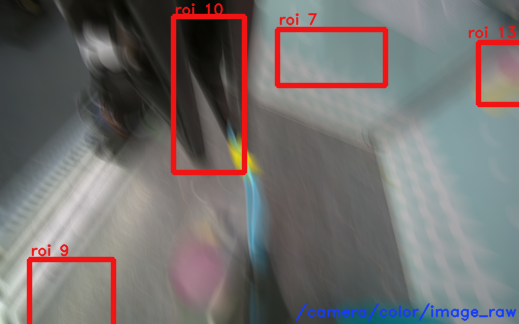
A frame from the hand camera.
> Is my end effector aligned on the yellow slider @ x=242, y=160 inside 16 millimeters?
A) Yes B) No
B)
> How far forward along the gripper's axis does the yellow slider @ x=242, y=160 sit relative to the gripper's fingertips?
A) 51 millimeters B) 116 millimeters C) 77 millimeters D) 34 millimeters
D)
